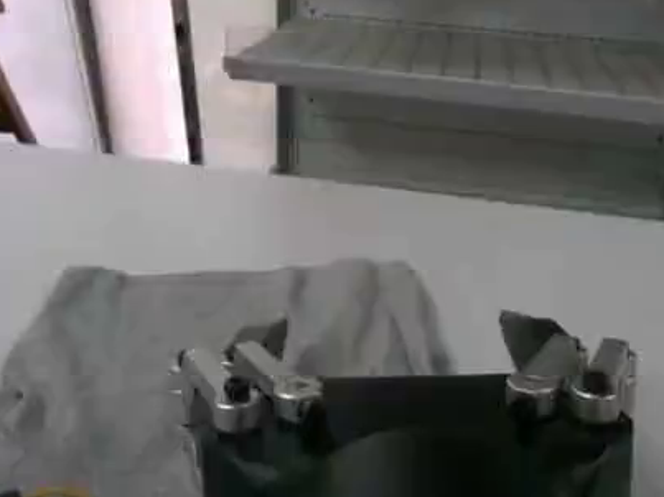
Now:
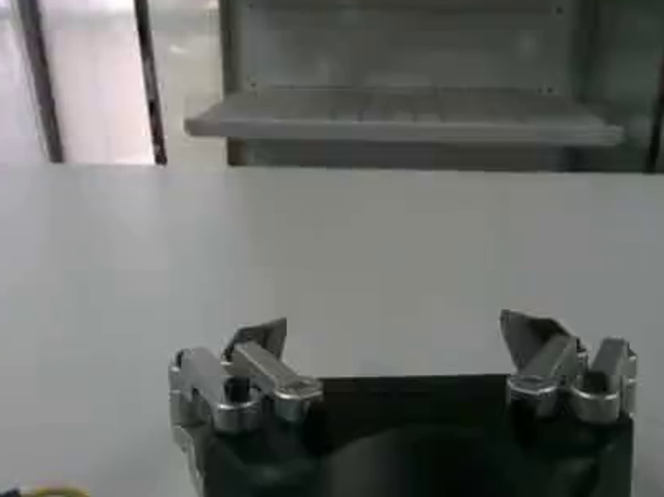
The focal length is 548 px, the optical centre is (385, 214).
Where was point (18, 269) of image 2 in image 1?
out of view
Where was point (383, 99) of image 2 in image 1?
[470, 44]
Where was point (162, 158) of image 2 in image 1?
[191, 106]
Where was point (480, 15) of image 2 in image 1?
out of view
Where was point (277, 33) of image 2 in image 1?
out of view
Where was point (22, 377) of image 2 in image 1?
out of view
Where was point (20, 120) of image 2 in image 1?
[55, 33]
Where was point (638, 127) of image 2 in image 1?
out of view
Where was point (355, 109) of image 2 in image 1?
[435, 56]
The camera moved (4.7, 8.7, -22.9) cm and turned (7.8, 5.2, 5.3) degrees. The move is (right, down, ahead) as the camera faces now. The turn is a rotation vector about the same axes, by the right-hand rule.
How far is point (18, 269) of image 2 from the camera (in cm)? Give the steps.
Match in image 1: out of view, so can't triangulate
Estimated depth ≈ 37.2 cm
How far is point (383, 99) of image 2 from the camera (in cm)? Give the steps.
Match in image 1: (470, 44)
Lens distortion: small
Corrected for the turn = (470, 44) rotated by (-7.8, -5.2, -5.3) degrees = (406, 119)
Disparity in x = 406 - 383 = 23 px
Pixels from centre = 406 - 385 = 21 px
Depth = (focal length × move right - pixels from centre × move ahead) / disparity = (548 × 4.7 - 21 × (-22.9)) / 23 = (2575.6 - (-480.9)) / 23 = 3056.5 / 23 = 132.9 cm
